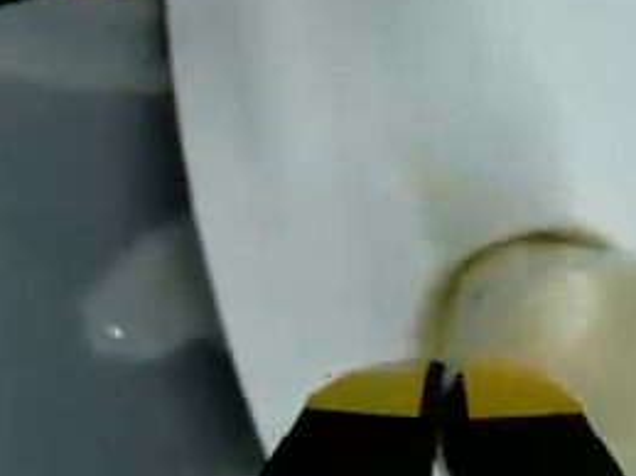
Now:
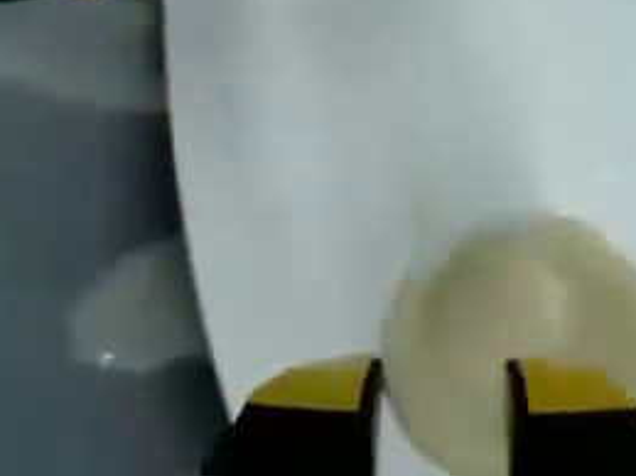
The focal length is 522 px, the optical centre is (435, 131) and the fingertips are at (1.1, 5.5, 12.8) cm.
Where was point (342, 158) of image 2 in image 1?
[357, 149]
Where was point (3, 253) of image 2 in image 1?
[11, 249]
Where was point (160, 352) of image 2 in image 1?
[173, 335]
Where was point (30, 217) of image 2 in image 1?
[37, 210]
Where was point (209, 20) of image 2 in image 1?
[216, 5]
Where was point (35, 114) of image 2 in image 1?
[36, 105]
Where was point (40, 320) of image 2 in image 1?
[51, 312]
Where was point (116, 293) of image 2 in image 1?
[130, 280]
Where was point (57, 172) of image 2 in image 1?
[63, 163]
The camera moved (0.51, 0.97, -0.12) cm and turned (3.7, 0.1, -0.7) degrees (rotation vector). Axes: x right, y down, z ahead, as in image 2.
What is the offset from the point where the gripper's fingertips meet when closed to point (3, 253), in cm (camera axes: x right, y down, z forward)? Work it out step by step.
Match in image 1: (11, 249)
Lens distortion: too large to triangulate
Depth ≈ 18.9 cm
Right of the camera ≈ -21.7 cm
Down from the camera ≈ 6.2 cm
Offset = (right, down, depth) − fingertips = (-21.7, 6.2, 18.9) − (1.1, 5.5, 12.8) = (-22.8, 0.7, 6.1) cm
Between the fingers? no
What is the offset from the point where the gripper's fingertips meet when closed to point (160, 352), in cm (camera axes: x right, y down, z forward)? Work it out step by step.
Match in image 1: (173, 335)
Lens distortion: too large to triangulate
Depth ≈ 25.6 cm
Right of the camera ≈ -16.1 cm
Down from the camera ≈ 13.0 cm
Offset = (right, down, depth) − fingertips = (-16.1, 13.0, 25.6) − (1.1, 5.5, 12.8) = (-17.2, 7.5, 12.8) cm
Between the fingers? no
